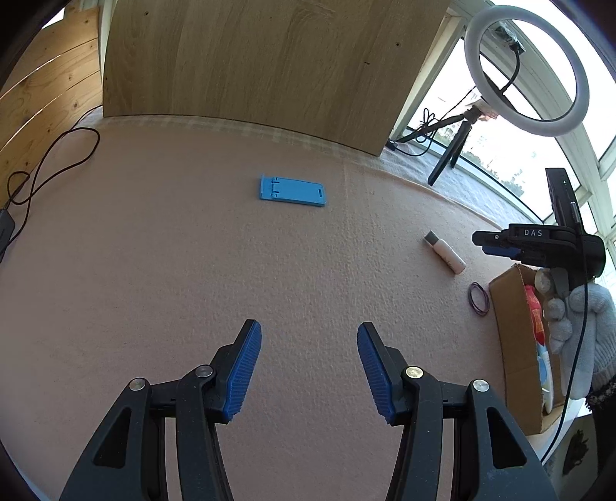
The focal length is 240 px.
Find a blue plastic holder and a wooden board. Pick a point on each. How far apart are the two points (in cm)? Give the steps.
Blue plastic holder: at (274, 188), depth ≈ 25.8 cm
Wooden board: at (332, 70), depth ≈ 26.7 cm
Gap across the image ≈ 21.6 cm
Depth gap = 26.7 - 25.8 = 0.9 cm
Straight-line distance = sqrt(gap across the image^2 + depth gap^2) = sqrt(21.6^2 + 0.9^2) = 21.6 cm
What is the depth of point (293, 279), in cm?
21.4
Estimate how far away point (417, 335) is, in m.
0.220
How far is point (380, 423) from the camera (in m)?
0.165
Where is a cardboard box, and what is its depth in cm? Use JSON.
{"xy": [512, 279], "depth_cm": 25.1}
